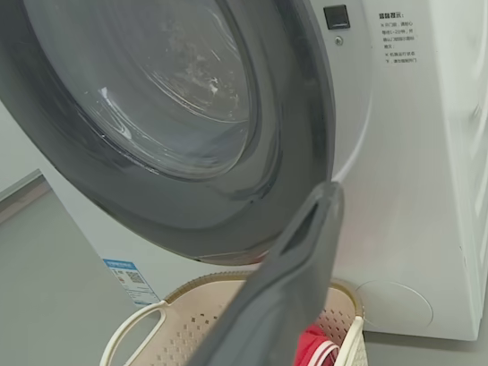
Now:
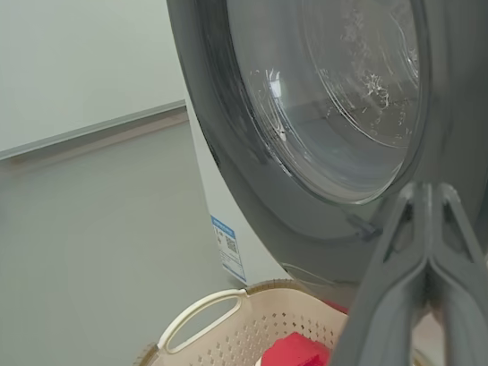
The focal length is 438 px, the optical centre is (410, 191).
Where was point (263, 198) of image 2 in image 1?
[146, 207]
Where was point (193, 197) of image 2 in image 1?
[77, 262]
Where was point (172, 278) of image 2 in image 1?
[88, 338]
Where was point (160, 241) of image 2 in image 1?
[60, 313]
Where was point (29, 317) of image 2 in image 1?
out of view
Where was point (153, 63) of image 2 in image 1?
out of view
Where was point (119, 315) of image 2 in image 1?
out of view
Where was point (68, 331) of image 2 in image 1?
out of view
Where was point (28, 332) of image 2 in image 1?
out of view
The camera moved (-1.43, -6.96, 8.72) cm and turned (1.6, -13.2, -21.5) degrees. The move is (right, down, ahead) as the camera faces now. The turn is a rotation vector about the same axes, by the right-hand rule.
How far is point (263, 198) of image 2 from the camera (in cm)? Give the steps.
Match in image 1: (146, 207)
Lens distortion: small
Corrected for the turn = (146, 207) rotated by (-1.6, 13.2, 21.5) degrees = (276, 146)
Disparity in y = 146 - 198 = -52 px
Pixels from centre = 146 - 191 = -45 px
Depth = (focal length * move down - pixels from centre * move ahead) / disparity = (438 * (-6.96) - (-45) * 8.72) / (-52) = (-3048.48 - (-392.4)) / (-52) = -2656.08 / (-52) = 51.1 cm
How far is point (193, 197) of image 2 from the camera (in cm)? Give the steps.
Match in image 1: (77, 262)
Lens distortion: too large to triangulate
Estimated depth ~ 105.8 cm
